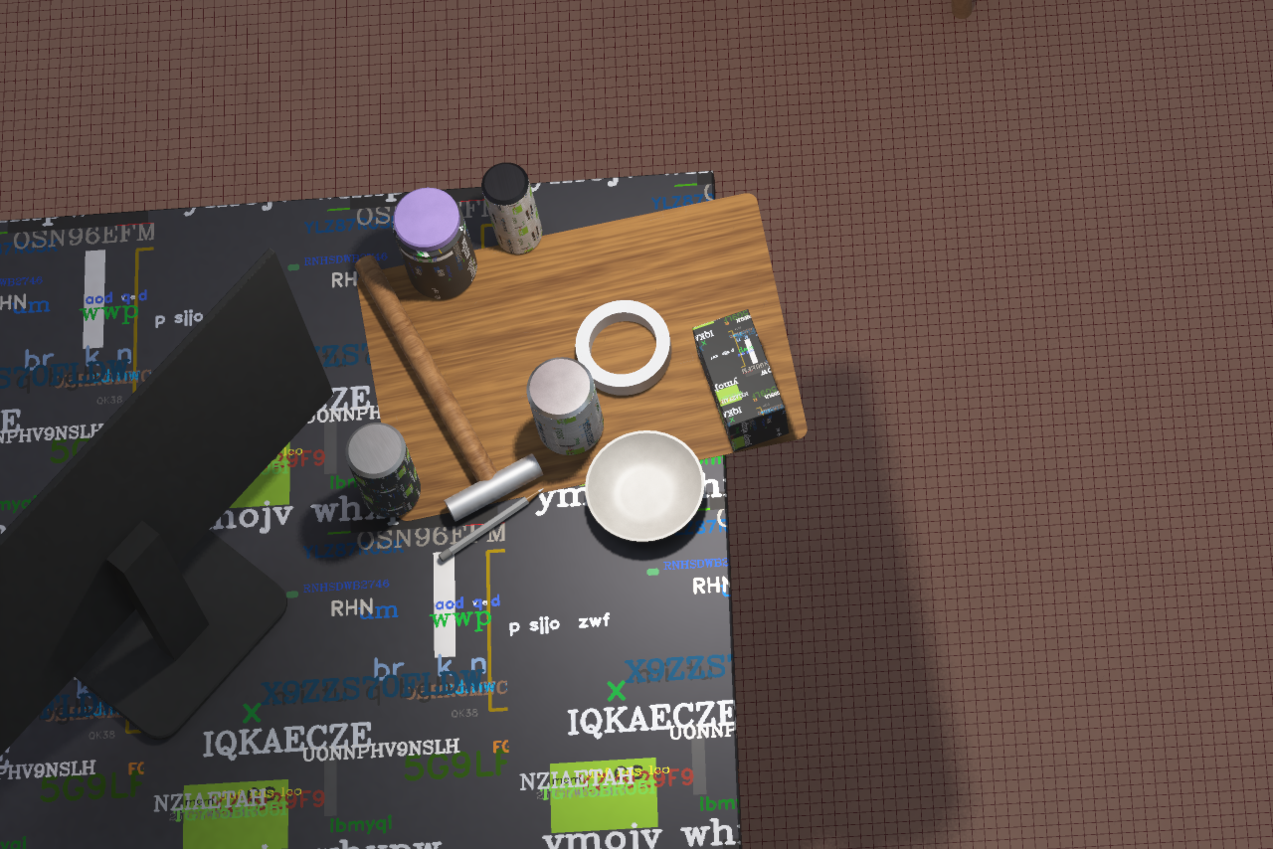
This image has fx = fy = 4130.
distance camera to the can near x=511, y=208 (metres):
4.57
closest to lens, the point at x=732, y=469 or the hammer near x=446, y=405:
hammer near x=446, y=405
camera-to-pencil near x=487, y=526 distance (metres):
4.54
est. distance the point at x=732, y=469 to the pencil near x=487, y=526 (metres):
0.92
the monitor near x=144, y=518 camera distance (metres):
4.30
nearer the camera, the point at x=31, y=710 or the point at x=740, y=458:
point at x=31, y=710
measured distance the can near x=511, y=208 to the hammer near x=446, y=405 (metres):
0.23
